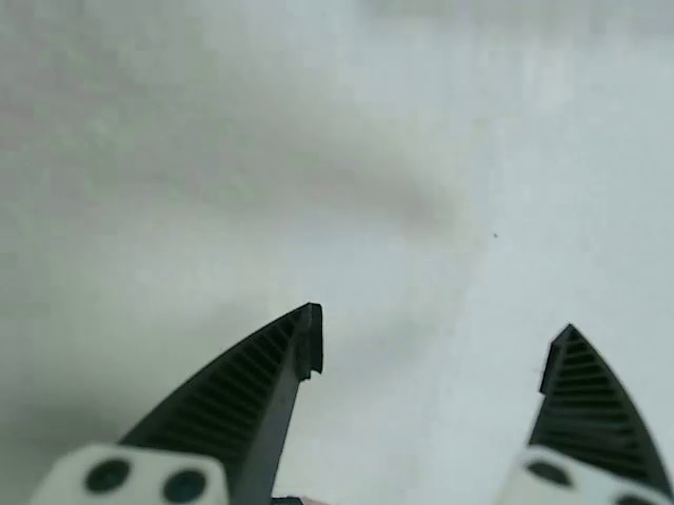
How far does the surface at (527, 175) lie from the point of view of this shot?
5.8 in
How far away from the viewer does the surface at (339, 181) sit?
5.9 in
How far off is the surface at (116, 39) from whoever took this picture?
5.3 in
